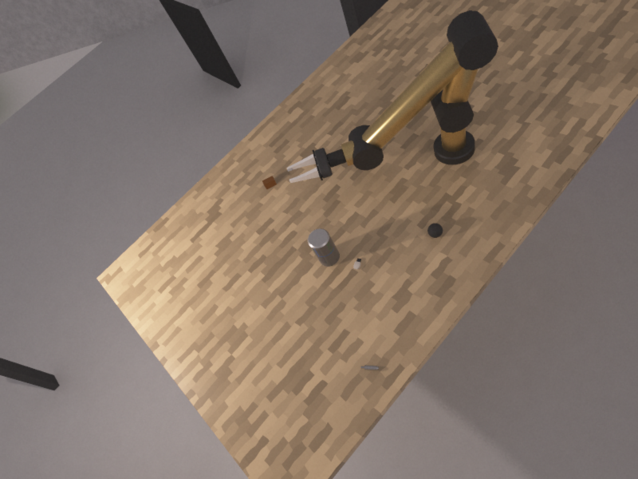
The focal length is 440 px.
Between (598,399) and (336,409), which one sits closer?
(336,409)

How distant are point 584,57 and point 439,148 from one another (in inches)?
23.26

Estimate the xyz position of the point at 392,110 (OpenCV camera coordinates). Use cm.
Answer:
(21.1, -36.8, 125.3)

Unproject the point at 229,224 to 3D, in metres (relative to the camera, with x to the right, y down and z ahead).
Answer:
(-0.316, -0.052, 1.545)

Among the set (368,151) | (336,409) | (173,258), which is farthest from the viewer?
(173,258)

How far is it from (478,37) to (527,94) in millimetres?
516

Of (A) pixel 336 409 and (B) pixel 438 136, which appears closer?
(A) pixel 336 409

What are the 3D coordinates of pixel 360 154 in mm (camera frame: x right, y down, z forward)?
(125, -259, 1341)

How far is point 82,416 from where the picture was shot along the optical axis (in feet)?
7.948

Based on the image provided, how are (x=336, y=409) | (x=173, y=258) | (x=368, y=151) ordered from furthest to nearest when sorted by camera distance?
(x=173, y=258)
(x=368, y=151)
(x=336, y=409)

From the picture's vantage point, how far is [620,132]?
2.323 meters

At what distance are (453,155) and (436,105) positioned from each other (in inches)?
7.16

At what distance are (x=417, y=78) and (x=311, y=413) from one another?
3.043 ft

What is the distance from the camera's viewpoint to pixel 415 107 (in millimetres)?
1218

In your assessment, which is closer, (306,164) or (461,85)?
(461,85)

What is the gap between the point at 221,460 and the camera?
6.804ft

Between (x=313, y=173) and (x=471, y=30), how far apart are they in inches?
23.25

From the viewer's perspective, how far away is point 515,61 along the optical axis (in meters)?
1.535

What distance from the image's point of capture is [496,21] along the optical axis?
166.5 cm

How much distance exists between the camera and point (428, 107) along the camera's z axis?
1.546 m

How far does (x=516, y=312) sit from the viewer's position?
6.610ft

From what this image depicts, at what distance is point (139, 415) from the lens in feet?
7.612

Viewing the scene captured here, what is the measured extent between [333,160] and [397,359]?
2.081 ft
